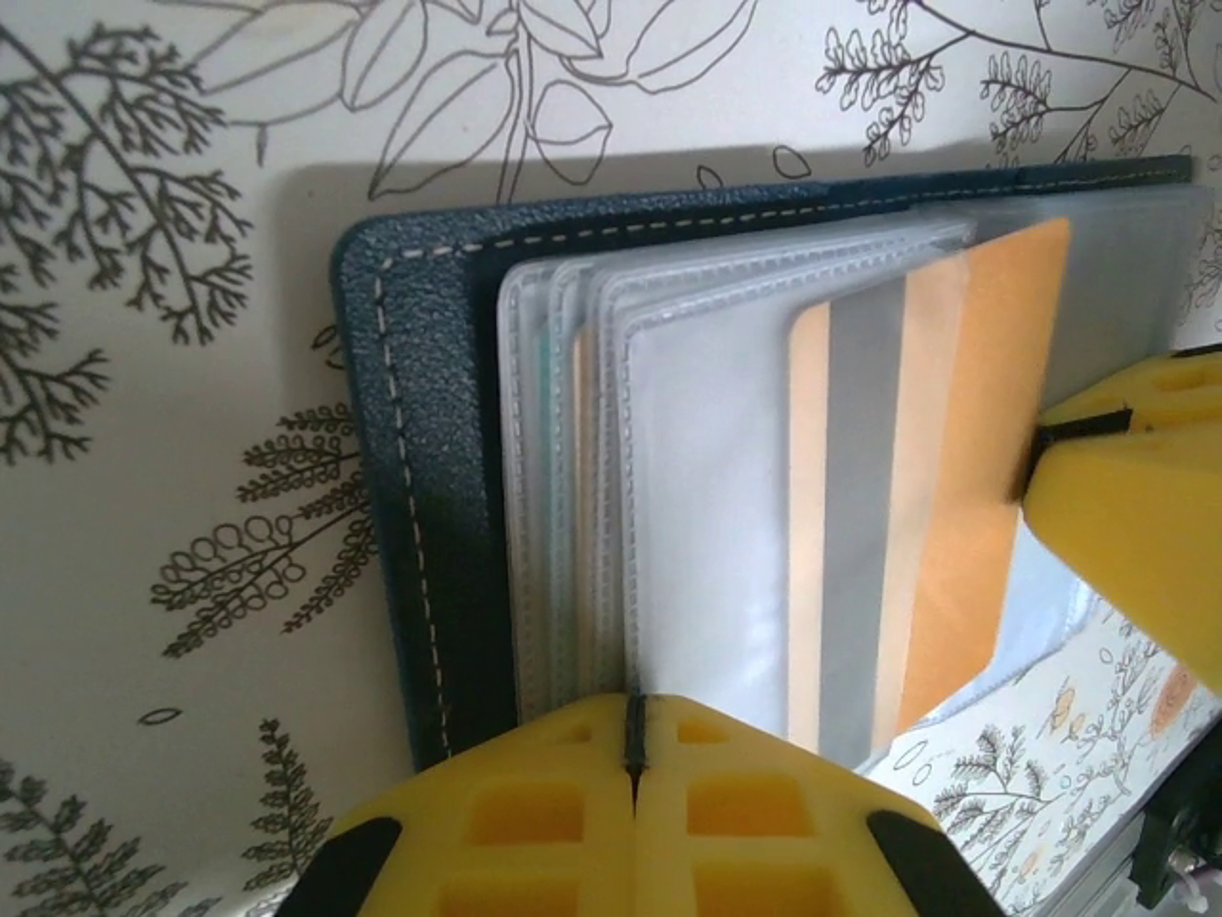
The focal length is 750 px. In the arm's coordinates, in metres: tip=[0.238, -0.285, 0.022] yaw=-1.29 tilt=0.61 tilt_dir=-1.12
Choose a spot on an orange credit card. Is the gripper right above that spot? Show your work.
Orange credit card: at (993, 440)
Going straight down, the gripper lands at: (589, 690)
Offset right in the picture ~ 0.066 m
Offset up in the picture ~ 0.027 m
Picture right, in the arm's axes = (cos(yaw), sin(yaw)) = (cos(-1.29), sin(-1.29)) = (0.277, -0.961)
Picture up, in the arm's axes = (-sin(yaw), cos(yaw)) = (0.961, 0.277)
Move = offset right * picture right + offset up * picture up = 0.066 * (0.277, -0.961) + 0.027 * (0.961, 0.277) = (0.044, -0.056) m
Goal = tip + move = (0.238, -0.285) + (0.044, -0.056) = (0.282, -0.341) m
Length of the move = sqrt(0.044**2 + (-0.056)**2) = 0.071 m
Lined up (within 0.02 m)? 0.071 >= 0.02, so no
